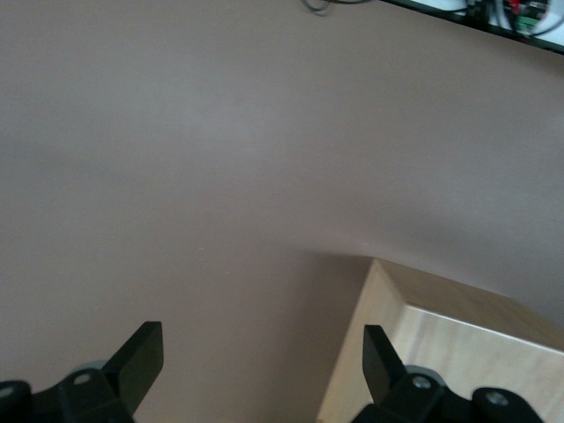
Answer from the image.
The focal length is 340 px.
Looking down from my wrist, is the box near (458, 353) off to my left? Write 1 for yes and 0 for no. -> 0
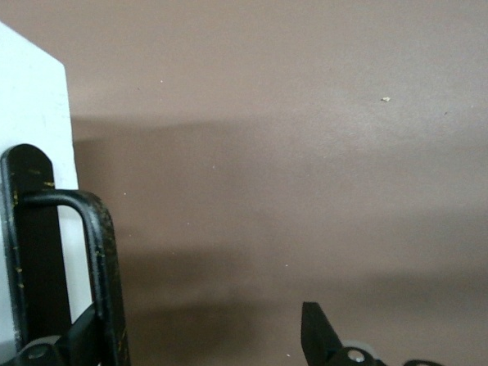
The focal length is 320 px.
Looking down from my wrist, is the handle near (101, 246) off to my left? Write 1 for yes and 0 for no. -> 1
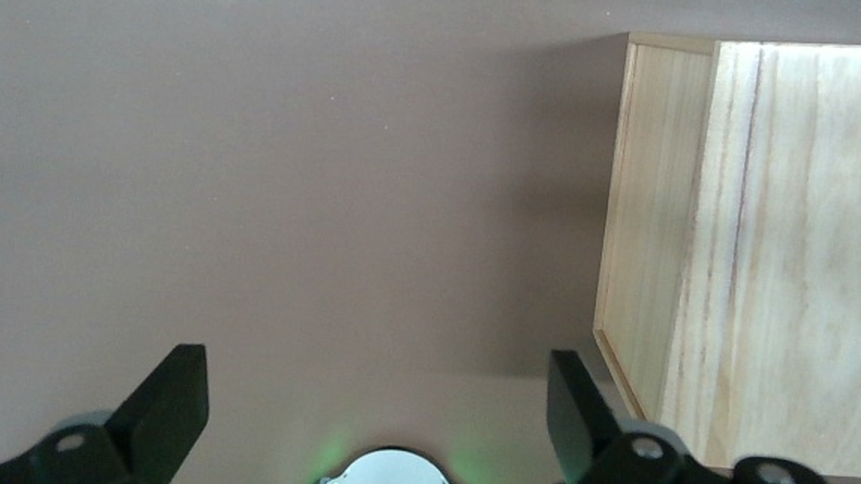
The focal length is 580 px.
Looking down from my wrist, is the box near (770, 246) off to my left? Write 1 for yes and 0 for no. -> 0
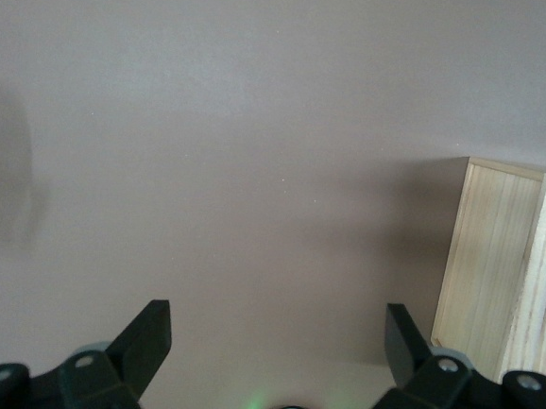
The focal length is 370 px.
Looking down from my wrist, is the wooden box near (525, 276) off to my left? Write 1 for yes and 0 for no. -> 0
